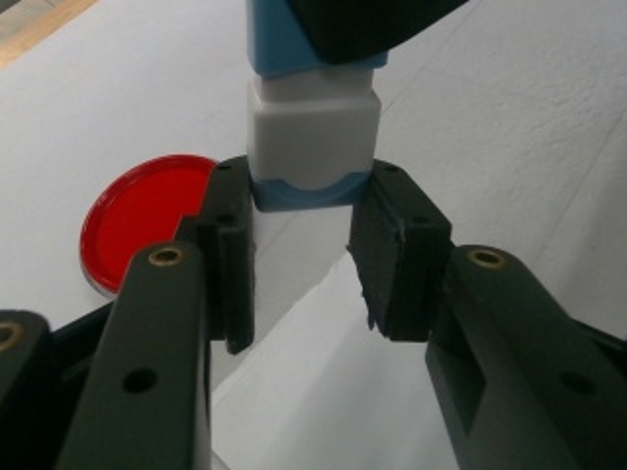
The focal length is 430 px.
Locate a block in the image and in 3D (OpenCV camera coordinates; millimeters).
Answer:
(314, 136), at (0, -23, 100)

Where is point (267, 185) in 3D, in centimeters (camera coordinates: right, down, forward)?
(-1.2, -1.3, 10.8)

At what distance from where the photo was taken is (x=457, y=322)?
0.080m

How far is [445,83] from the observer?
8.79 inches

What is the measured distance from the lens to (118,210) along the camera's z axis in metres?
0.190

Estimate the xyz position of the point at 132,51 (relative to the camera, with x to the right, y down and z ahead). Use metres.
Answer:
(-0.130, -0.131, 0.290)

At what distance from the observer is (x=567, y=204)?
6.89 inches

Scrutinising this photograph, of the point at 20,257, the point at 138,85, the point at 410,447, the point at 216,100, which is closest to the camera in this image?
the point at 410,447

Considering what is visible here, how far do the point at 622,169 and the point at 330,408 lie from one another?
149 millimetres

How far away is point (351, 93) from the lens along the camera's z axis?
0.096m

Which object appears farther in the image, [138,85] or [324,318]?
[138,85]

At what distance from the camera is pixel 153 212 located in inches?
7.37

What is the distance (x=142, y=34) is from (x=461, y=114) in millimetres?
236

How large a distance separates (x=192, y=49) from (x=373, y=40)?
0.230m

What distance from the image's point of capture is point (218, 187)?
0.101 meters

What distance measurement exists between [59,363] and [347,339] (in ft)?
0.349

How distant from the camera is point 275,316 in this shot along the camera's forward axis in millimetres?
165

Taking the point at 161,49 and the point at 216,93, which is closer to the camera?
the point at 216,93
